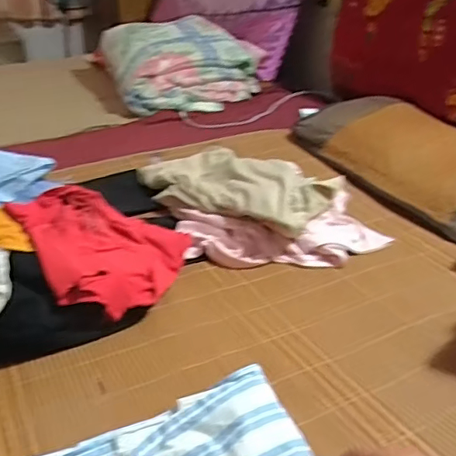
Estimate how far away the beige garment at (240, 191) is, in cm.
107.0
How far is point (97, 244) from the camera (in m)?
0.784
